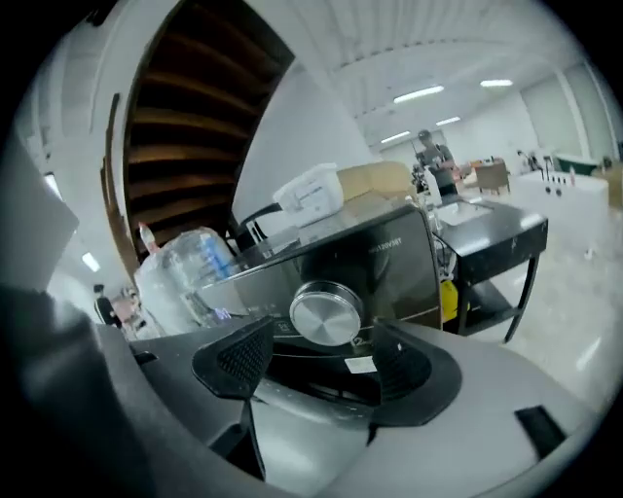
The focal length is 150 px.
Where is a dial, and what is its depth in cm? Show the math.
Pixel: (325, 315)
Edges: (291, 304), (361, 322)
Span in the image = sqrt((361 - 291)**2 + (322 - 304)**2) = 72 px
Real span ~ 6.0 cm
Depth = focal length * real span / span in the image = 150 * 6.0 / 72 = 12.5 cm
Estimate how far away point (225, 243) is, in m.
0.85
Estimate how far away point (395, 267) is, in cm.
10.5
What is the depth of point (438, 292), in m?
0.10
